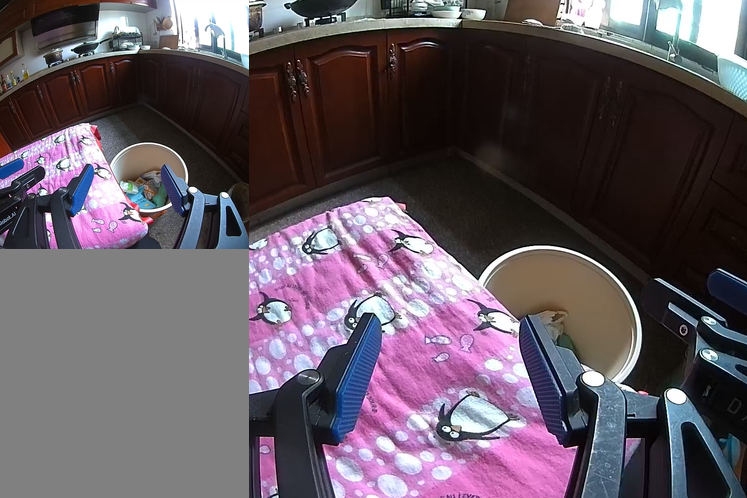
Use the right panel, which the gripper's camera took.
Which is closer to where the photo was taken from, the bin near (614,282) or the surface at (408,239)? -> the surface at (408,239)
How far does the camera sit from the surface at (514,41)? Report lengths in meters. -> 1.050 meters
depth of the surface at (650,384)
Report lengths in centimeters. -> 80.5 centimeters
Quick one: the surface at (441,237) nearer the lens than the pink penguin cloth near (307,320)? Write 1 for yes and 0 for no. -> 0
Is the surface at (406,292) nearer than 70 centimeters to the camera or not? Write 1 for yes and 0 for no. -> 1
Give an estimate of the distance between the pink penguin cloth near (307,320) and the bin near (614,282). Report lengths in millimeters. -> 457 millimeters
